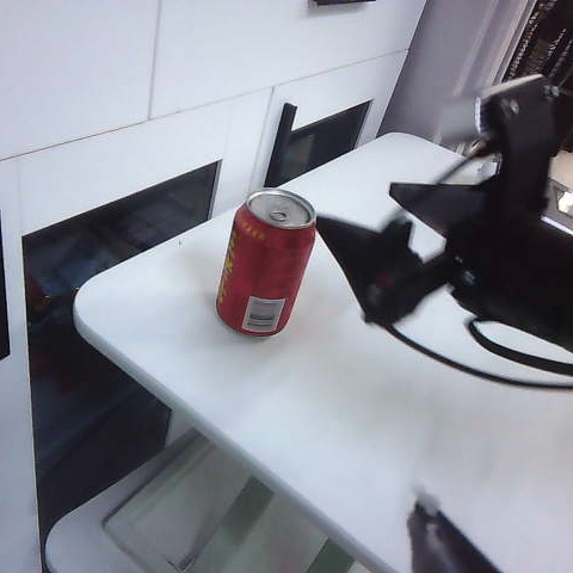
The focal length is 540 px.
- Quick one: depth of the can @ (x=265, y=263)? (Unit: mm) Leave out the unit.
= 401
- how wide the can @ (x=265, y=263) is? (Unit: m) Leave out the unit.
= 0.063
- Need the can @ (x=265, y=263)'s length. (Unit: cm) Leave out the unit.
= 12.1
